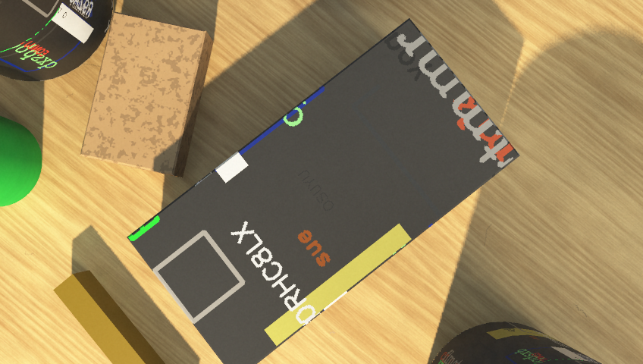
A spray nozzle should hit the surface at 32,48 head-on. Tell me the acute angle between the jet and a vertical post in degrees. Approximately 90°
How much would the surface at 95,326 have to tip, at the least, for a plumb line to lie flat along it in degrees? Approximately 90°
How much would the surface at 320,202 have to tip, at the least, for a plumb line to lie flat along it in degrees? Approximately 90°
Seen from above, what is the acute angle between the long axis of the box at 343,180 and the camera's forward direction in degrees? Approximately 53°
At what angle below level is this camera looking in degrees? Approximately 87°
